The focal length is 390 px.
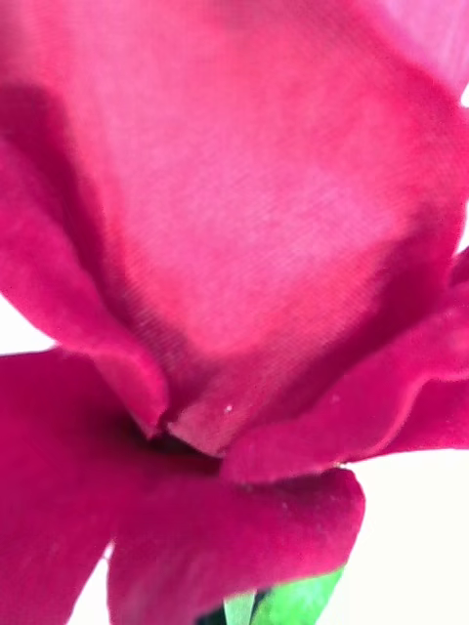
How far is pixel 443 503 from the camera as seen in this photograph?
26.4cm

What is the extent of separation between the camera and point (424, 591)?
0.899ft

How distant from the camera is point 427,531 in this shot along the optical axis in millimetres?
268

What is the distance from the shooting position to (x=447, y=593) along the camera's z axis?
273 millimetres

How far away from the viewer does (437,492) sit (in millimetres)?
263
